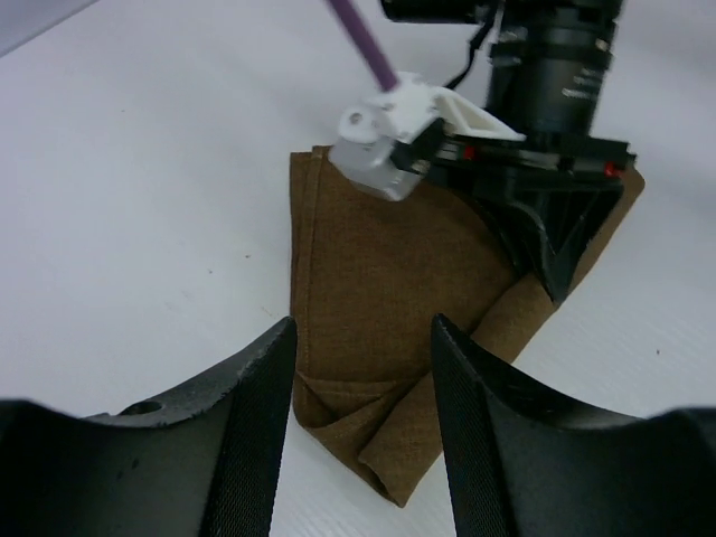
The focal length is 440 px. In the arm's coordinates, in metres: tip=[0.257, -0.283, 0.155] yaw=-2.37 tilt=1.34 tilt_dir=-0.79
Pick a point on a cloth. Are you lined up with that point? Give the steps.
Cloth: pixel (378, 265)
Spot straight below the gripper: (379, 400)
Gap right in the image ~ 0.002 m
Gap up in the image ~ 0.094 m
Image right, in the arm's axes = (cos(yaw), sin(yaw)) = (cos(-2.37), sin(-2.37)) = (-0.717, -0.697)
Image up, in the arm's axes = (-sin(yaw), cos(yaw)) = (0.697, -0.717)
Move = gap right * image right + gap up * image up = 0.002 * (-0.717, -0.697) + 0.094 * (0.697, -0.717) = (0.064, -0.069) m
Goal = tip + move = (0.257, -0.283) + (0.064, -0.069) = (0.321, -0.352) m
Length of the move = sqrt(0.064**2 + (-0.069)**2) = 0.094 m
Lined up (within 0.02 m)? 0.094 >= 0.02, so no
